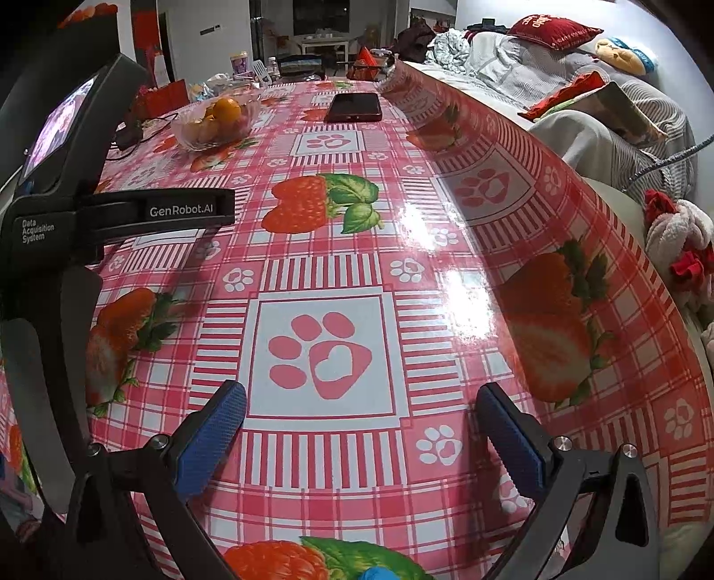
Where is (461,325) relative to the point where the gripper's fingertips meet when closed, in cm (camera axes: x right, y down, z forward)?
(5.0, -2.7, 0.3)

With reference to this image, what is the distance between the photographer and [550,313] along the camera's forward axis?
0.120 m

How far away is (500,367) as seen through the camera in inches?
4.65

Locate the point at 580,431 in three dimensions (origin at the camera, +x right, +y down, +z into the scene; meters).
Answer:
(0.103, 0.058, 0.087)

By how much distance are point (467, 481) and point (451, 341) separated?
2.58 inches

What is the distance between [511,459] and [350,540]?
0.217 feet

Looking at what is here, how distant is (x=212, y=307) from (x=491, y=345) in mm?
148

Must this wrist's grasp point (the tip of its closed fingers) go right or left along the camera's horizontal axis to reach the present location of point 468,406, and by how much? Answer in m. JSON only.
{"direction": "right", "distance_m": 0.046}

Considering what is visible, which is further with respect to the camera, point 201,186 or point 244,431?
point 201,186

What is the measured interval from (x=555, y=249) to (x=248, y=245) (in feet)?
0.616

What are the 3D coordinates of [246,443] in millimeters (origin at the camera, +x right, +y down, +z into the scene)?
(-47, 58, 98)

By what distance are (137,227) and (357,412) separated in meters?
0.116

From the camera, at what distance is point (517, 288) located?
13.8 cm

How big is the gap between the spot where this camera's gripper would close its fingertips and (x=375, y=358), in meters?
0.015

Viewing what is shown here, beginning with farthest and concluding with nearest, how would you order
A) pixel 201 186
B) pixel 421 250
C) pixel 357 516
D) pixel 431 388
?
pixel 201 186, pixel 421 250, pixel 431 388, pixel 357 516

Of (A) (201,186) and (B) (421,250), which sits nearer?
(B) (421,250)

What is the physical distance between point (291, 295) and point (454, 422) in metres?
0.101

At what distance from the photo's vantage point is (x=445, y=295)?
0.142m

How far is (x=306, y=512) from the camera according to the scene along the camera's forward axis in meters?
0.082

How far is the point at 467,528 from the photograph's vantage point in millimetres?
76

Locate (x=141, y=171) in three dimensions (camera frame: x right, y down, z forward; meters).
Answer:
(-0.303, -0.186, 0.259)

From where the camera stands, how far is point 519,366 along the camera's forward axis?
0.117 meters

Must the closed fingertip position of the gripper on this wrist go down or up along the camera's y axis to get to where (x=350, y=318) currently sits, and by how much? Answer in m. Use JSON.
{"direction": "up", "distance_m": 0.030}

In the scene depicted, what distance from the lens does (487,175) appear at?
18.5 cm

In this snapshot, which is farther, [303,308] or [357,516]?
[303,308]

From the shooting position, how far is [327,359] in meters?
0.122

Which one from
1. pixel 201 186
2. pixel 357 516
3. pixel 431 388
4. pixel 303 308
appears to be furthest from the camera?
pixel 201 186
